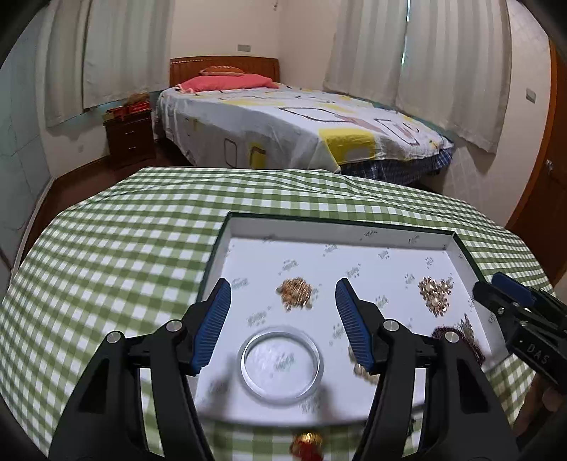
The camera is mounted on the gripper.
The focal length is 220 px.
> Is pixel x=428, y=311 more distant from the camera than 50 cm?
No.
> Is pixel x=269, y=225 more distant from the camera than 16 cm?
Yes.
> Is the pearl brooch near x=435, y=294 more distant from the camera than 50 cm?
No.
> Is the white tray near x=461, y=254 more distant from the camera than 46 cm?
No.
> Is pixel x=240, y=265 more distant from the camera than 50 cm?
No.
